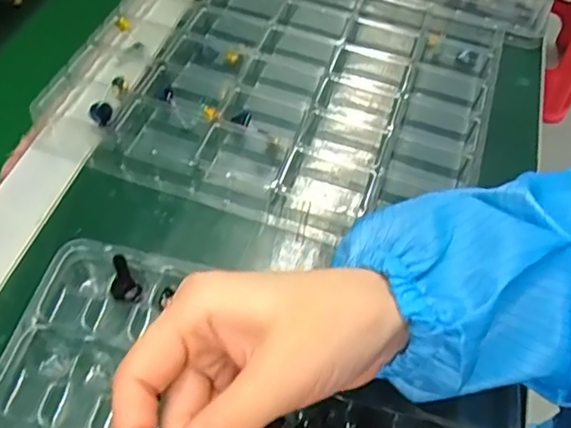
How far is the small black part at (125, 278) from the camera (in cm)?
31.9
